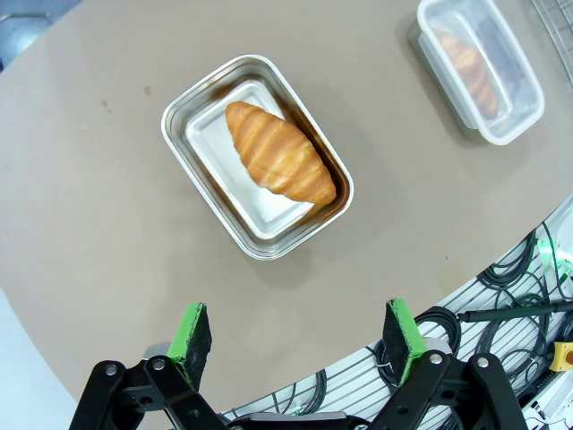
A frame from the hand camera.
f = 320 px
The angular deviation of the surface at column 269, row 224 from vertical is 89 degrees.
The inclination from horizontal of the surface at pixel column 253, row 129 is 21 degrees.
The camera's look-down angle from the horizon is 82 degrees.
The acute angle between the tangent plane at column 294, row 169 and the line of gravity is 72 degrees.
